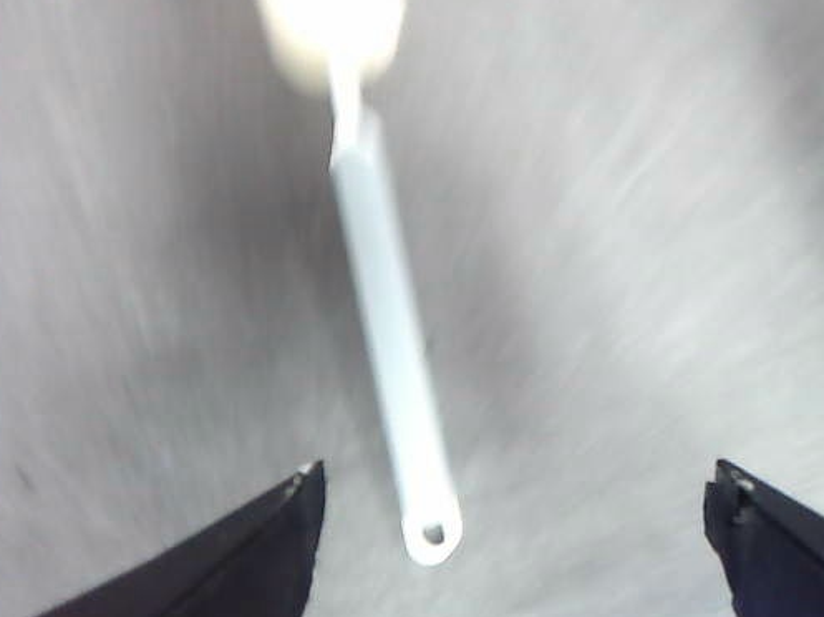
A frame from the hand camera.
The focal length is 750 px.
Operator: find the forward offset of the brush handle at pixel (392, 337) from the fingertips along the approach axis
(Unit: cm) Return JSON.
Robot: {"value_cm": 15.3}
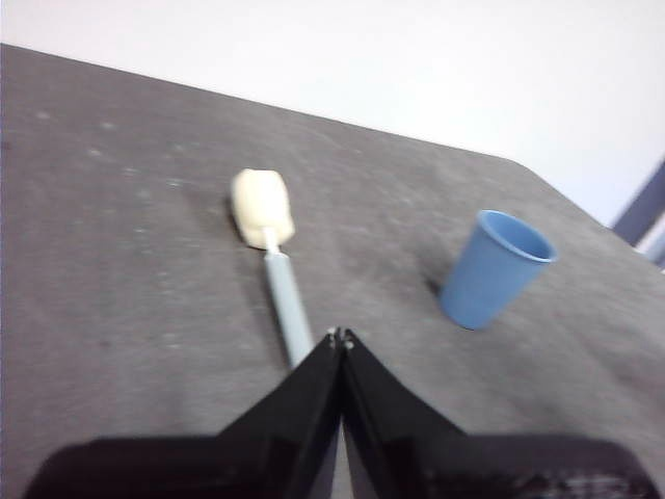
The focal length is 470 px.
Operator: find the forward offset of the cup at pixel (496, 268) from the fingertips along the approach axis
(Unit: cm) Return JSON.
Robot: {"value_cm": 30.4}
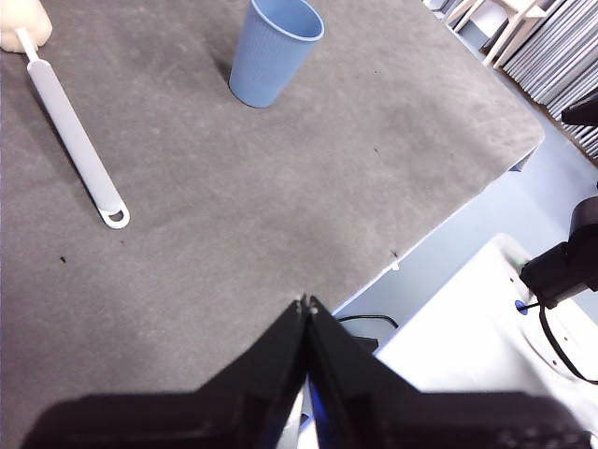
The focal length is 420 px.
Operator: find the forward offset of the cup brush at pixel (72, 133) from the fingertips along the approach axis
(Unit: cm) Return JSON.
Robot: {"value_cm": 23.5}
